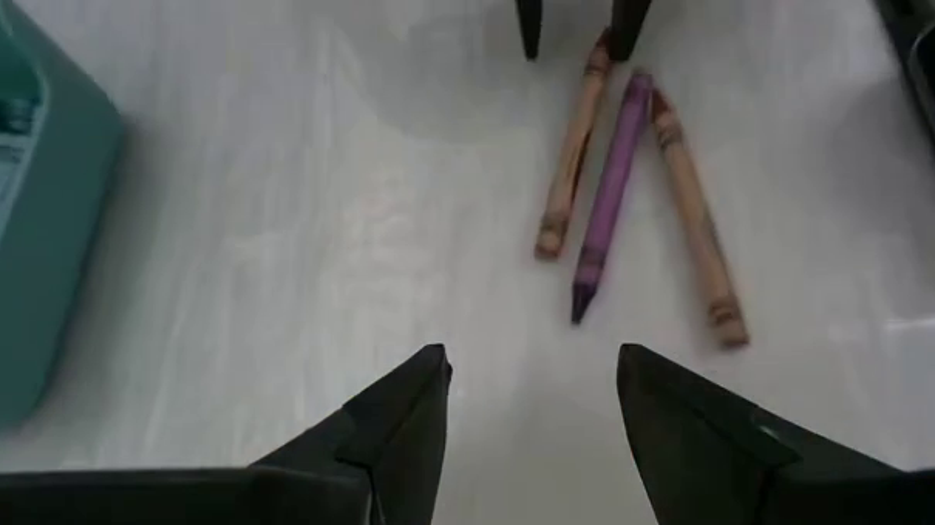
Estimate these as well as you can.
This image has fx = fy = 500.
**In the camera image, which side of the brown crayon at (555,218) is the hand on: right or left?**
left

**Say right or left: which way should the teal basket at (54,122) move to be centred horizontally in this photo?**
right

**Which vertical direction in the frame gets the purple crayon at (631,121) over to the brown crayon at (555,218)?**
down

